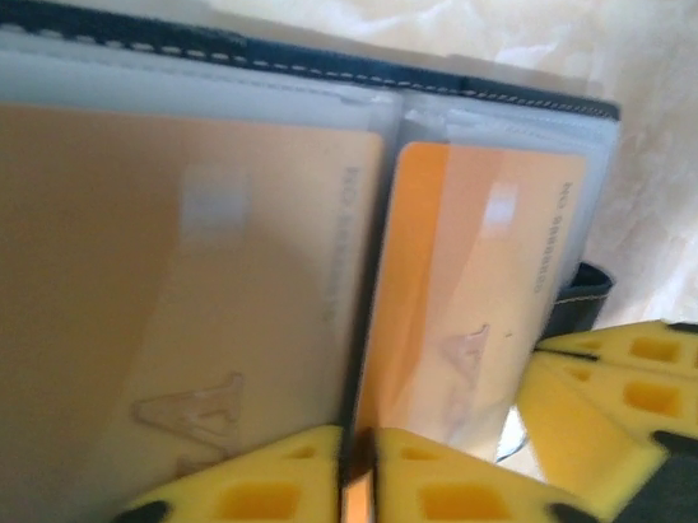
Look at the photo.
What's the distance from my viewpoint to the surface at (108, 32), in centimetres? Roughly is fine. approx. 6 centimetres
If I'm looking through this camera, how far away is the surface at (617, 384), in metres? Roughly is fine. approx. 0.11 metres
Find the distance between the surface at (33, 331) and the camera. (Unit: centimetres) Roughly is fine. approx. 5 centimetres
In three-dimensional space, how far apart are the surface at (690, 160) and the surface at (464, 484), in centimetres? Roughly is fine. approx. 17 centimetres
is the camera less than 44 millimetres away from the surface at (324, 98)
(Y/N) N
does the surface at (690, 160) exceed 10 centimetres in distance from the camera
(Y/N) Y
